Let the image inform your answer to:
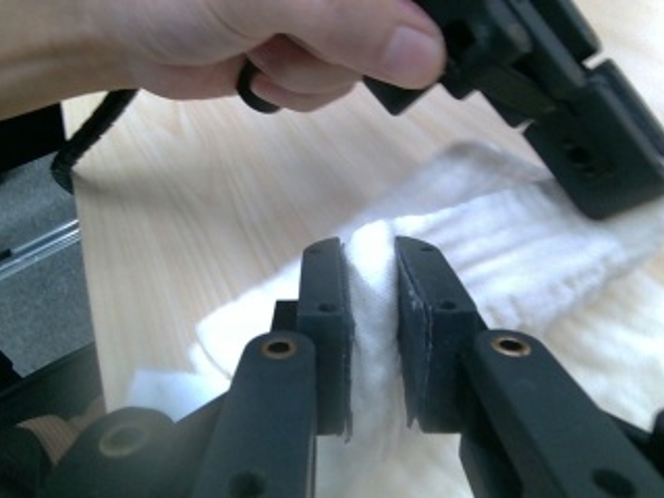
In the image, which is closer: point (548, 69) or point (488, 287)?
point (548, 69)

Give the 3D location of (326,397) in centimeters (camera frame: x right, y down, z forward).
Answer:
(-0.1, 2.5, 7.6)

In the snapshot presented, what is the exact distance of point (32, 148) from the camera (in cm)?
133.9

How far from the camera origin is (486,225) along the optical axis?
0.547 ft

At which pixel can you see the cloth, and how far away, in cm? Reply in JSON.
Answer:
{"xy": [511, 237], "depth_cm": 16.3}

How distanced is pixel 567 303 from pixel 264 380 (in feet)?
0.42

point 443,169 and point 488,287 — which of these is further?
point 443,169

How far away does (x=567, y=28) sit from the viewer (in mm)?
134

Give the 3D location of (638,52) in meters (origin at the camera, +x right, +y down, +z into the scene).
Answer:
(0.173, -0.111, 0.254)

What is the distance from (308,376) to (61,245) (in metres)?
1.38

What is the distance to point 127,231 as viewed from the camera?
0.24 metres

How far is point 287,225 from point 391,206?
51 millimetres

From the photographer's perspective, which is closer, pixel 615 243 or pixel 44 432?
pixel 615 243

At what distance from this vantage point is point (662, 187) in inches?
5.16

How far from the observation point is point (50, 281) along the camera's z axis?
1151 mm

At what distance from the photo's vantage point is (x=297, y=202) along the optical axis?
0.23 meters

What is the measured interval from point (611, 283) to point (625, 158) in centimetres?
5.8

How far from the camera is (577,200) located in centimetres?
15.1
